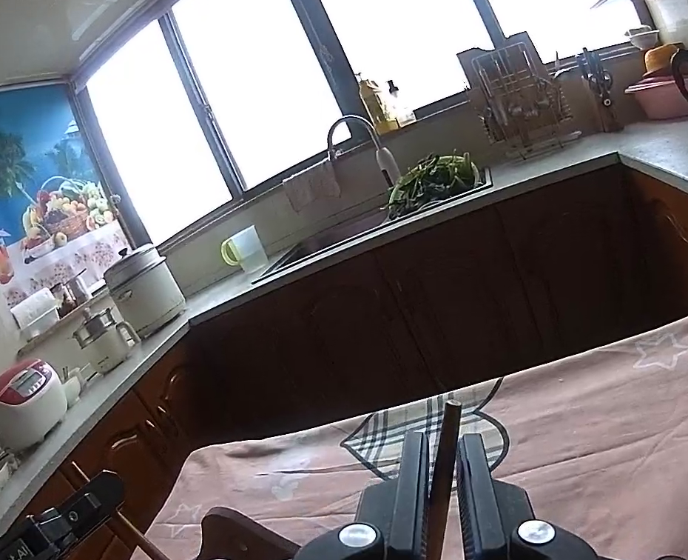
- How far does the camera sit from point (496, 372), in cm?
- It's roughly 130.9 cm from the lens.
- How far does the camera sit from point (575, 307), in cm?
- It's roughly 116.3 cm from the lens.
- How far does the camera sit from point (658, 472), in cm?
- It's roughly 24.4 cm from the lens.
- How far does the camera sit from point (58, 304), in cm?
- It's roughly 165.8 cm from the lens.
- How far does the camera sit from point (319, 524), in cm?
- It's roughly 37.9 cm from the lens.
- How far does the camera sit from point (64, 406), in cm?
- It's roughly 116.8 cm from the lens.
